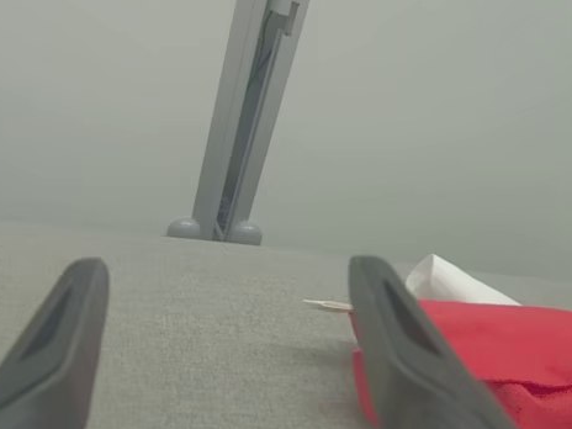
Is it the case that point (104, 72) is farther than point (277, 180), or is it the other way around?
point (277, 180)

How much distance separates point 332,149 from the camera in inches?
28.00

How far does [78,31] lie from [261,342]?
0.40 m

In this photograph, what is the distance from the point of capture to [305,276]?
407 mm

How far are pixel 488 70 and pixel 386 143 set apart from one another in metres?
0.14

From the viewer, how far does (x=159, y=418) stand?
0.840 feet

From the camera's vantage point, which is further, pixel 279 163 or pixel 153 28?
pixel 279 163

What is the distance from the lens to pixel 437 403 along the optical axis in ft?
0.25

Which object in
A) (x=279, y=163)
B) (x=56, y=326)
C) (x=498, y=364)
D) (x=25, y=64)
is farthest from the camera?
(x=279, y=163)

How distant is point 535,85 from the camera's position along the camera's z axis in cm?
71.8

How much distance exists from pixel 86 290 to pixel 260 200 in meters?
0.64

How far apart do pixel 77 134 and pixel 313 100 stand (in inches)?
10.15

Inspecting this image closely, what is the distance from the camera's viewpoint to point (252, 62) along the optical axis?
2.087 ft

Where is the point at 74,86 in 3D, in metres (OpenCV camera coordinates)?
(-0.213, -0.130, 0.600)

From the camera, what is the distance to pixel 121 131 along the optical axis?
2.086 feet

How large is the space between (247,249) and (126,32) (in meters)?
0.29

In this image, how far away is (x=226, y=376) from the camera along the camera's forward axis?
11.44 inches

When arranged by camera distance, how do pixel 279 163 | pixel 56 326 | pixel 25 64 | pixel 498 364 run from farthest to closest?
pixel 279 163 > pixel 25 64 > pixel 498 364 > pixel 56 326

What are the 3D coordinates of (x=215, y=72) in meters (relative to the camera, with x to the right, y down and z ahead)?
(-0.073, -0.149, 0.627)

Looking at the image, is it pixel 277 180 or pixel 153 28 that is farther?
pixel 277 180

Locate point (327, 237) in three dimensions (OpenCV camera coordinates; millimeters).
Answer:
(51, 27, 772)

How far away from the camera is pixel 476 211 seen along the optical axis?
2.599 ft

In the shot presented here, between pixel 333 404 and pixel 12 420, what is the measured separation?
0.771 feet
